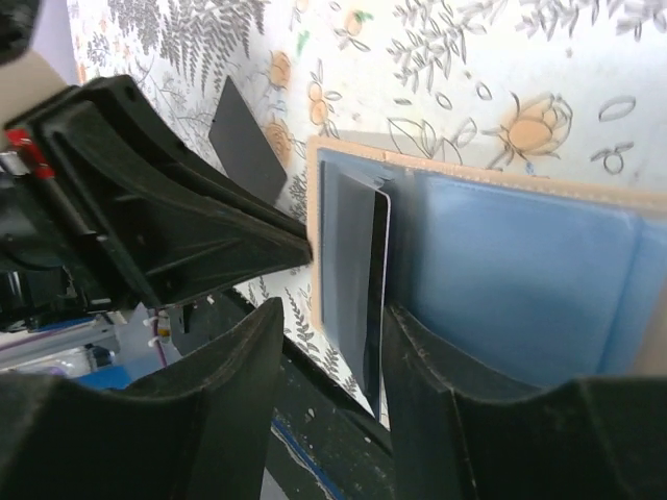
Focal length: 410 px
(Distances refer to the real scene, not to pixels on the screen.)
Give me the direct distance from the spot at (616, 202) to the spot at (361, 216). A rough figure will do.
About 0.09 metres.

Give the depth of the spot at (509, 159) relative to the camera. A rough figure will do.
About 0.13 metres.

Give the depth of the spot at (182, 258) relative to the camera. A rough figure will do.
About 0.19 metres.

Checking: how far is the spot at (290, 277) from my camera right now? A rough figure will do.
About 0.25 metres.

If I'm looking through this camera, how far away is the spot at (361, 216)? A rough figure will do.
About 0.17 metres.

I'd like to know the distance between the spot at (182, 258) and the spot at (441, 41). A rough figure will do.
About 0.14 metres.

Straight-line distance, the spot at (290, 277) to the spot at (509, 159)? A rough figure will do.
About 0.15 metres.

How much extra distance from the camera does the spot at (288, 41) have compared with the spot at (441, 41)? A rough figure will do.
About 0.06 metres.

